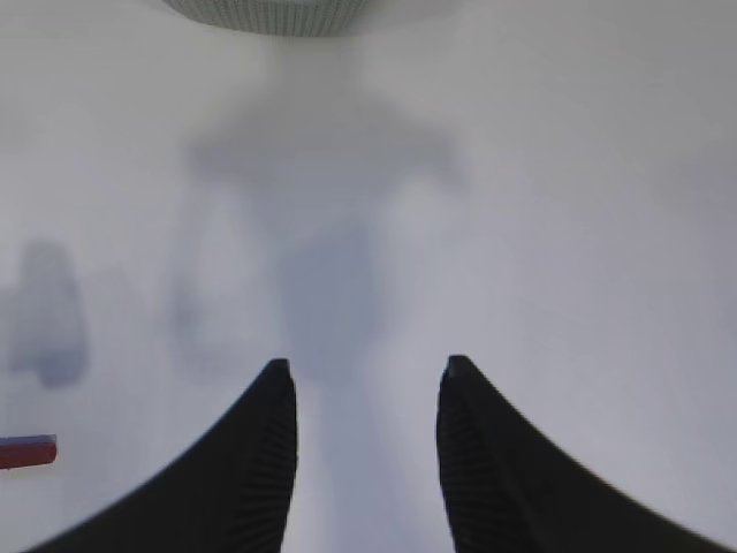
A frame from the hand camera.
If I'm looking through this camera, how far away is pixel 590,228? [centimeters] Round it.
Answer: Its depth is about 40 cm.
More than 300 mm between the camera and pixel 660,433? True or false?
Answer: true
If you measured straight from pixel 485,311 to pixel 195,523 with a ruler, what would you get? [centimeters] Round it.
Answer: They're about 34 cm apart.
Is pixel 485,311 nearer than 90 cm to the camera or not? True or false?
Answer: true
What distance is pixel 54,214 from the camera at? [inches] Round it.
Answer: Close to 14 in.
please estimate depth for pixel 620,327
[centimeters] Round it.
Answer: Somewhere near 40 cm.
